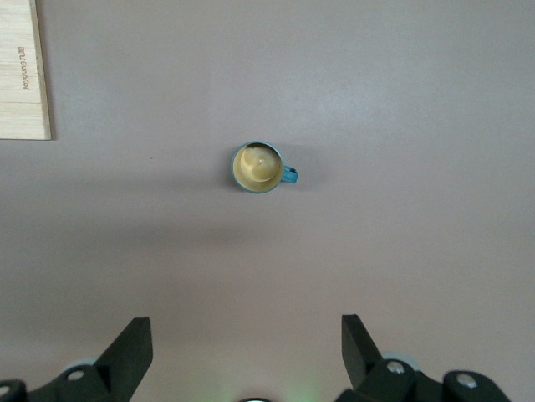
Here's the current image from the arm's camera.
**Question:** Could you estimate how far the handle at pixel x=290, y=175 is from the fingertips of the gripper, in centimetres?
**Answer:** Approximately 41.1 cm.

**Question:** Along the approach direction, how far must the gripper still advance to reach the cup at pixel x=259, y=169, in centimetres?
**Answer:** Approximately 43.4 cm.

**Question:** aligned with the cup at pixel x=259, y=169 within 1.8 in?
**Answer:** No.

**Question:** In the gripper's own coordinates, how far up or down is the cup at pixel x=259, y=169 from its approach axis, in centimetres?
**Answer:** Up by 6.9 cm.

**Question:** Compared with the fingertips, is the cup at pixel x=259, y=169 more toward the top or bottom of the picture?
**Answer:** Top.

